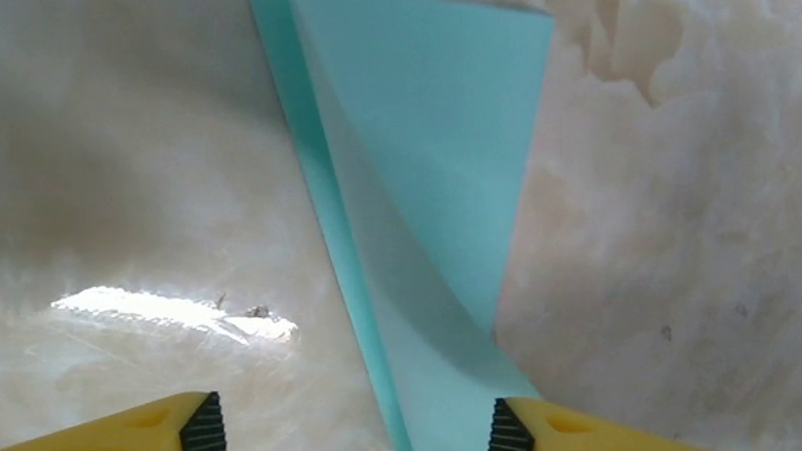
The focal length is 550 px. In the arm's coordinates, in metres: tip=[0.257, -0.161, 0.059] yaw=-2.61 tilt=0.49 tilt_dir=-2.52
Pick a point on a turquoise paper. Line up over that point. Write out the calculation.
Turquoise paper: at (410, 91)
Going straight down, the gripper lands at: (266, 294)
Offset right in the image: about 0.038 m
Offset up in the image: about 0.046 m
Image right, in the arm's axes = (cos(yaw), sin(yaw)) = (cos(-2.61), sin(-2.61)) = (-0.862, -0.507)
Image up, in the arm's axes = (-sin(yaw), cos(yaw)) = (0.507, -0.862)
Move = offset right * image right + offset up * image up = 0.038 * (-0.862, -0.507) + 0.046 * (0.507, -0.862) = (-0.009, -0.059) m
New position = tip + move = (0.257, -0.161) + (-0.009, -0.059) = (0.248, -0.220) m
Distance to move = sqrt((-0.009)^2 + (-0.059)^2) = 0.060 m
Lined up before the move (within 0.02 m)? 0.060 >= 0.02, so no
